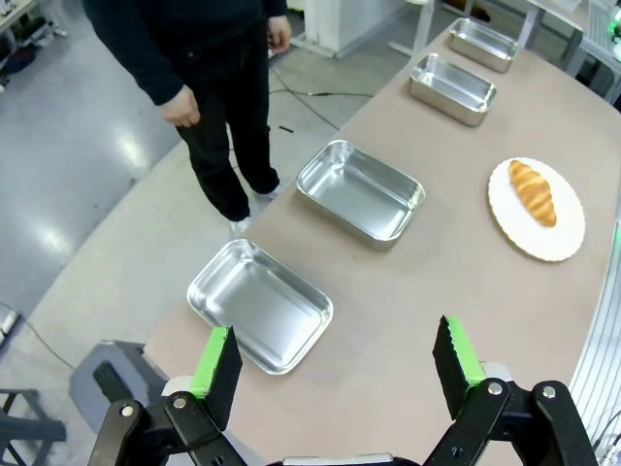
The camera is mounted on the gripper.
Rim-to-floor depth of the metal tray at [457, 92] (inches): 2.0 inches
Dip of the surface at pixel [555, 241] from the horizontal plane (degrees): 5°
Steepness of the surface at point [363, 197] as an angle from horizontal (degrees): 1°
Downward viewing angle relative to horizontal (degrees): 63°
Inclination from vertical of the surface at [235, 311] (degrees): 89°
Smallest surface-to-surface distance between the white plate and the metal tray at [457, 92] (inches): 3.7 inches
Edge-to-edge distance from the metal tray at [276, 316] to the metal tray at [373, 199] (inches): 3.9 inches
